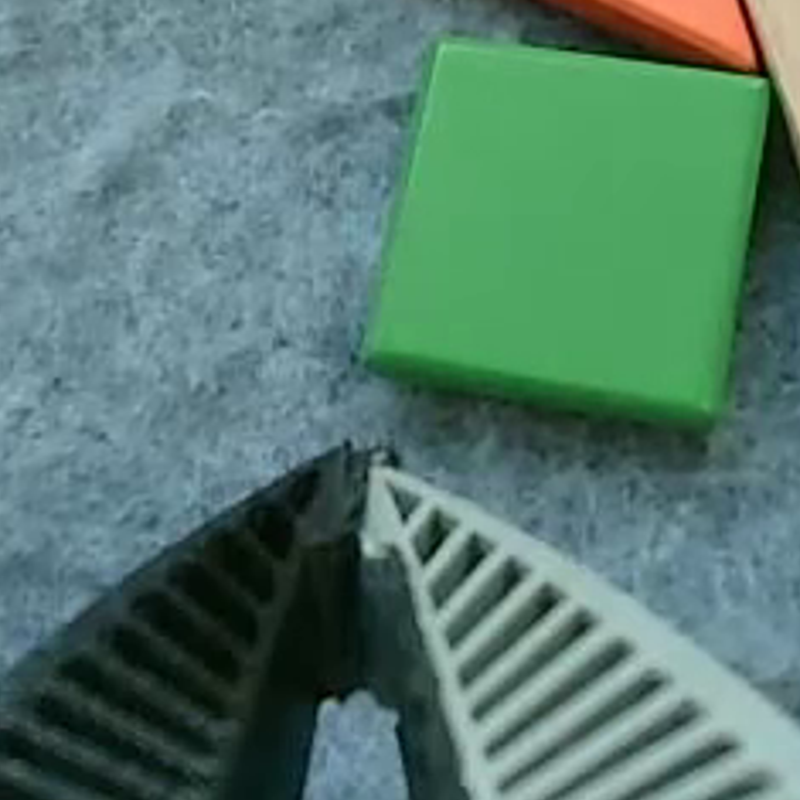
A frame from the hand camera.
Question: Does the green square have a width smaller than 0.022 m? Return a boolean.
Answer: false

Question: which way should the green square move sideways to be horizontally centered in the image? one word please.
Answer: left

